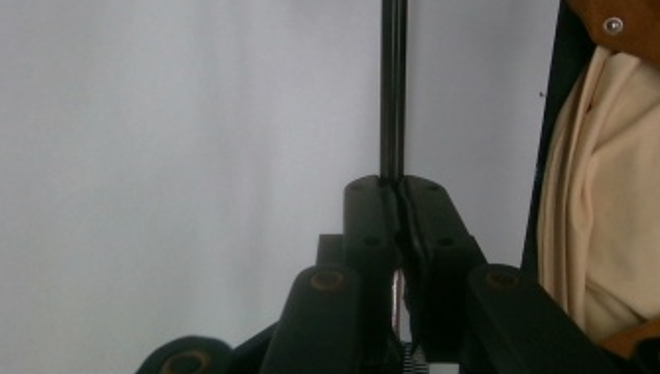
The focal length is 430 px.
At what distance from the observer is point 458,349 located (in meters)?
0.077

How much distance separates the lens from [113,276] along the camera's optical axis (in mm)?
165

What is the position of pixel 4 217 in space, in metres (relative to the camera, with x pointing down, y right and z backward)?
(0.011, -0.120, -0.163)

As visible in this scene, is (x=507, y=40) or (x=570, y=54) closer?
(x=507, y=40)

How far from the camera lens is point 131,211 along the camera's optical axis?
0.167 m

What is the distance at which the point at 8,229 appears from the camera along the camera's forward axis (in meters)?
0.163

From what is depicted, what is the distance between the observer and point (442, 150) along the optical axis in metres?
0.178

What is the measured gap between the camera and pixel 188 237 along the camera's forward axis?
16.8 cm

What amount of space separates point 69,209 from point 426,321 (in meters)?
0.146

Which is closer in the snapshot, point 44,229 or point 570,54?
point 44,229

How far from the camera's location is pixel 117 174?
0.549 ft

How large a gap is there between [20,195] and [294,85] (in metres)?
0.111

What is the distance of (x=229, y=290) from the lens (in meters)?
0.168

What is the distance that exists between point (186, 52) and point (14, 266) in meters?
0.102

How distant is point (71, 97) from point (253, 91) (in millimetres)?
68

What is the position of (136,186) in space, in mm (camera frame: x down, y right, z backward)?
(0, -74, -168)

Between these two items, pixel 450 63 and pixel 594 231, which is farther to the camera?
pixel 594 231
